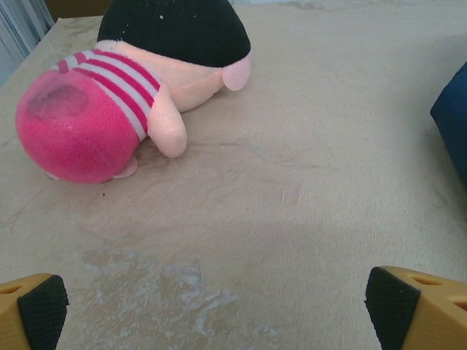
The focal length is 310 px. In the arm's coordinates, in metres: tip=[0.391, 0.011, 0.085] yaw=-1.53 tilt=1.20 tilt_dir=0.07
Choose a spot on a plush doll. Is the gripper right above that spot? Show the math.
Plush doll: pixel (127, 86)
Going straight down, the gripper lands at: (224, 342)
Gap right in the image ≈ -0.053 m
Gap up in the image ≈ 0.128 m
Image right, in the arm's axes = (cos(yaw), sin(yaw)) = (cos(-1.53), sin(-1.53)) = (0.041, -0.999)
Image up, in the arm's axes = (-sin(yaw), cos(yaw)) = (0.999, 0.041)
Move = gap right × image right + gap up × image up = -0.053 × (0.041, -0.999) + 0.128 × (0.999, 0.041) = (0.126, 0.058) m
New position = tip + move = (0.391, 0.011) + (0.126, 0.058) = (0.517, 0.069) m
Distance to move = √(0.126² + 0.058²) = 0.139 m
Lined up (within 0.02 m)? 0.139 ≥ 0.02, so no
